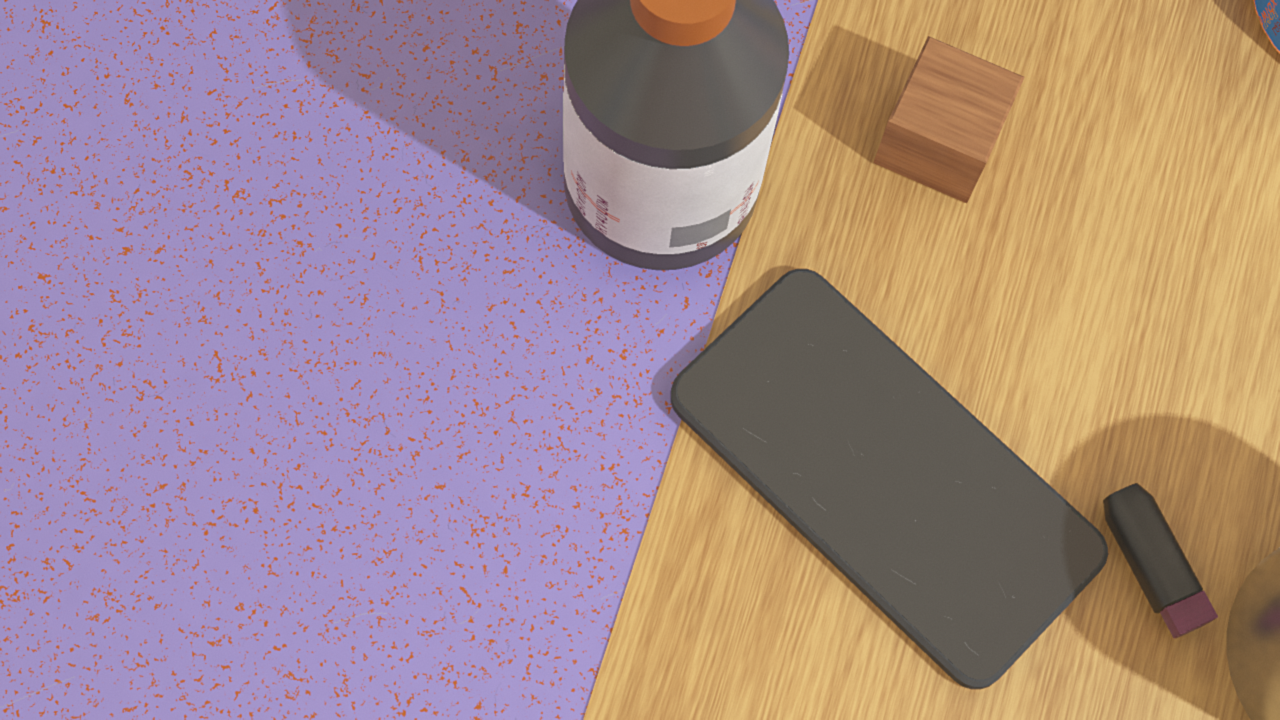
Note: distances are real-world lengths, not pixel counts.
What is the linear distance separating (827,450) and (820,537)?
0.096 feet

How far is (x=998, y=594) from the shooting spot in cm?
63.4

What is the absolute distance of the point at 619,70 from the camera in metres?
0.576

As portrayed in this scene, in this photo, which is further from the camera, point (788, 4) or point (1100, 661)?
point (788, 4)

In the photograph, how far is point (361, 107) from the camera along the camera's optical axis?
0.691 metres

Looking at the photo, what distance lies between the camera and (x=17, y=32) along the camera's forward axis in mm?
695

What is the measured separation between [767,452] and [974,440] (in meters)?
0.068

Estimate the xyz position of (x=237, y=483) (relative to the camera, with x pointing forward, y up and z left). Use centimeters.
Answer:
(64.5, -4.0, 13.0)

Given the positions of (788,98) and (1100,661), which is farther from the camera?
(788,98)

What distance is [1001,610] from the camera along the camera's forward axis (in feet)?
2.073

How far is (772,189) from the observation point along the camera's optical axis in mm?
686

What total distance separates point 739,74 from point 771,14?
27 millimetres

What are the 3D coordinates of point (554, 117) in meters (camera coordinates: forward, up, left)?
(0.692, 0.084, 0.030)

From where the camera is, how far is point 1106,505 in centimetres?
64.4

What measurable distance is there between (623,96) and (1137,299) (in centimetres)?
20.8

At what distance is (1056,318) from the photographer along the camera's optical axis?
26.53 inches

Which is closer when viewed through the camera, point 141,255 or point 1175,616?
point 1175,616
